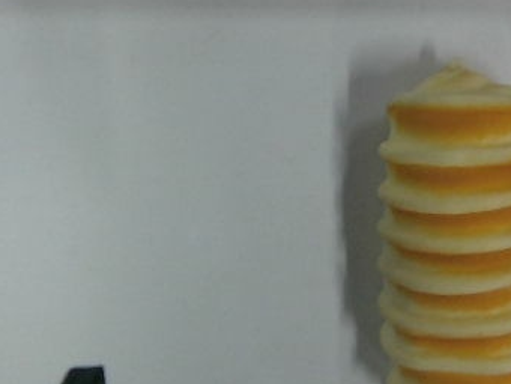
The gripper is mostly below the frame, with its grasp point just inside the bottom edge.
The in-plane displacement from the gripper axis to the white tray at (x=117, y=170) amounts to 7.2 cm left and 2.5 cm up.
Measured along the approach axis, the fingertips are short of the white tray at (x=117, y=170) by 13.1 cm.
